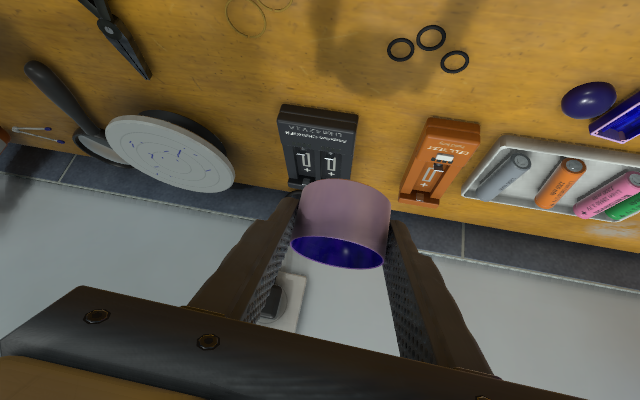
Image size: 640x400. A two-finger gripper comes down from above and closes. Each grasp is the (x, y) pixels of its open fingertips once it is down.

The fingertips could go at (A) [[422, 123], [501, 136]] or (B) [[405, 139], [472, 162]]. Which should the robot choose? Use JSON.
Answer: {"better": "B", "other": "off_balance"}

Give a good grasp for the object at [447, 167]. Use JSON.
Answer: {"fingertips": [[399, 158], [468, 169]]}

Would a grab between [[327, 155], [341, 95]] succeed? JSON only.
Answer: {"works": true}

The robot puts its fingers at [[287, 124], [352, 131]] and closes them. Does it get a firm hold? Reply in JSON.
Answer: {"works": false, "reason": "too_narrow"}

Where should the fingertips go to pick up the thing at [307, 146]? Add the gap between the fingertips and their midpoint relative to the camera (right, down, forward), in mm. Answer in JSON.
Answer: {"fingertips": [[312, 151], [334, 98]], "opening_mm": 84, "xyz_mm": [2, -68, 309]}

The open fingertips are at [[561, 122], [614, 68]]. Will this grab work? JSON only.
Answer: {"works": true}

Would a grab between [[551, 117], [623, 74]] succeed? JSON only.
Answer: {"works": true}

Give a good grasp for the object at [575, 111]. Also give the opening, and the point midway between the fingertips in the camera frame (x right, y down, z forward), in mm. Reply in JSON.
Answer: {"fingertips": [[552, 132], [637, 55]], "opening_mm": 74, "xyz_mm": [187, -70, 228]}

